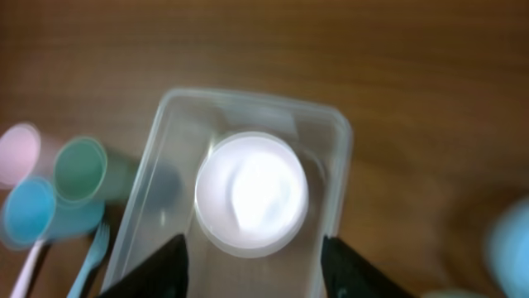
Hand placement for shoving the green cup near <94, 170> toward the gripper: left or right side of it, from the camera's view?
Left.
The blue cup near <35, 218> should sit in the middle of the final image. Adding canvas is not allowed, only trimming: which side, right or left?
Right.
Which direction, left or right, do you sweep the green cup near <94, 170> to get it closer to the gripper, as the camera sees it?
Right.
